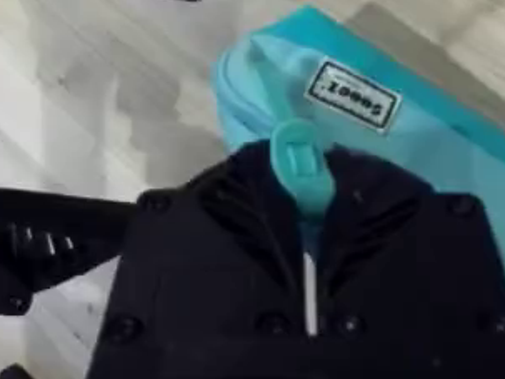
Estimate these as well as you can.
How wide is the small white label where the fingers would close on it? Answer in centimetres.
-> 1.6 centimetres
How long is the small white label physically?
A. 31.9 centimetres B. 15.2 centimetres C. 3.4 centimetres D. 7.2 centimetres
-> C.
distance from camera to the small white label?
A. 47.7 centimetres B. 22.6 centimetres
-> B.
